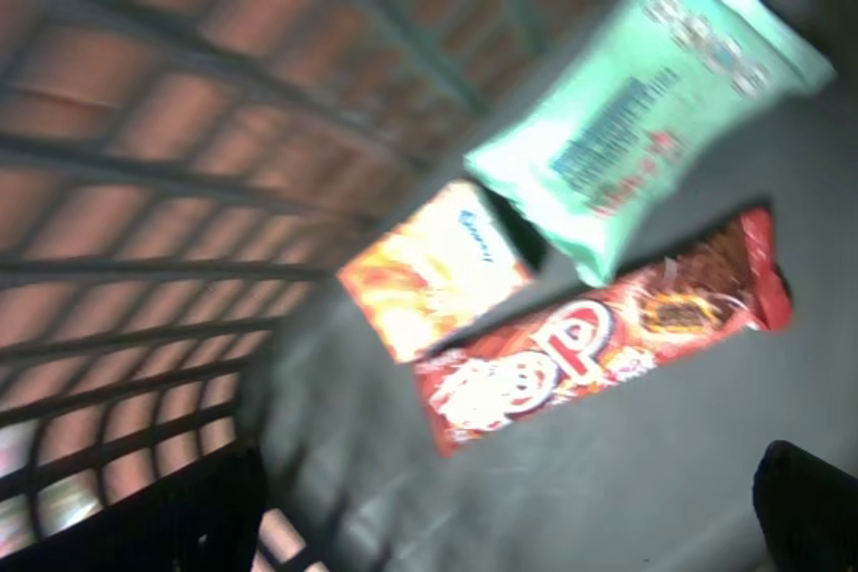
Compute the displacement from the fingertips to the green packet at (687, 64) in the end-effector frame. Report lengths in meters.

0.07 metres to the right, 0.06 metres up, 0.15 metres forward

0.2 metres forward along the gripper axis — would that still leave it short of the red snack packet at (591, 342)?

no

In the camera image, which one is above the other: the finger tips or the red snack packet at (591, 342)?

the red snack packet at (591, 342)

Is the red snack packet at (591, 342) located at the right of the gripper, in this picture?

yes

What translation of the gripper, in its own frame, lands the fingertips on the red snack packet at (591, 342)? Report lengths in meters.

0.04 metres to the right, 0.05 metres down, 0.12 metres forward

